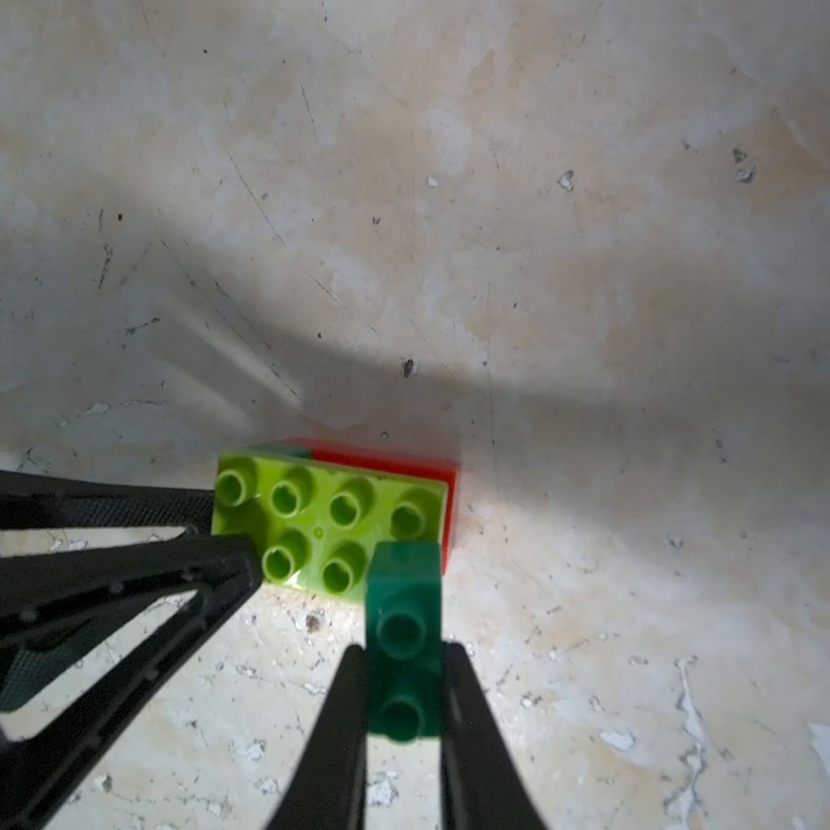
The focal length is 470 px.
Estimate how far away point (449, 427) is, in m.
0.165
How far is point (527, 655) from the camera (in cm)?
16.1
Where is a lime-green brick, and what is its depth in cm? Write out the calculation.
Position in the image: (312, 511)
Opposite edges: (313, 592), (337, 465)
Apparent size = √((337 - 313)² + (592 - 465)²) = 129 px
Actual size ≈ 3.3 cm
Distance = focal length · actual size / apparent size = 470 · 3.3 / 129 = 12.0 cm
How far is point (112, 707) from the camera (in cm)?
10.3
